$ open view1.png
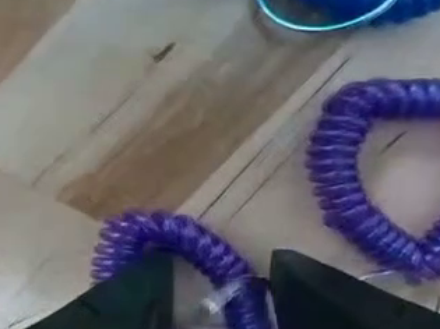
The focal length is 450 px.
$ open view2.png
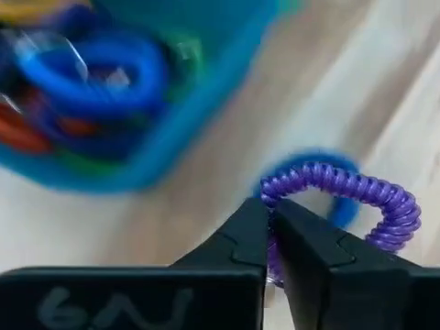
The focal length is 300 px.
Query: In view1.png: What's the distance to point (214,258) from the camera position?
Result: 89 mm.
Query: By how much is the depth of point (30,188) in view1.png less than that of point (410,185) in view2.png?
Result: 57 mm.
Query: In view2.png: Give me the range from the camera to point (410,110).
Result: 152 mm.
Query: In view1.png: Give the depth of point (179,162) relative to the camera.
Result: 90 mm.
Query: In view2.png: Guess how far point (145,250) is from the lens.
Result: 145 mm.
